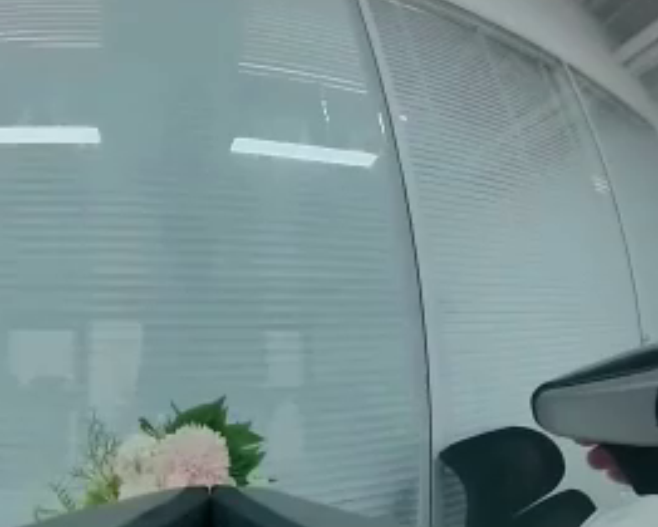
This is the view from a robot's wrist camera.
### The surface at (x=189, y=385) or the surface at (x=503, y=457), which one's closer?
surface at (x=189, y=385)

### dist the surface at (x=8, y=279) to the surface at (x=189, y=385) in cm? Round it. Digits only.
36

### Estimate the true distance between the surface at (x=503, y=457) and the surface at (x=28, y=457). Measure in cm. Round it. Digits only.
86

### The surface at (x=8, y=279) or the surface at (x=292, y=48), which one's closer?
surface at (x=8, y=279)

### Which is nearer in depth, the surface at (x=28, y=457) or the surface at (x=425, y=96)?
surface at (x=28, y=457)

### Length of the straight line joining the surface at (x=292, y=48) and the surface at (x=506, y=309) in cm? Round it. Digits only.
82

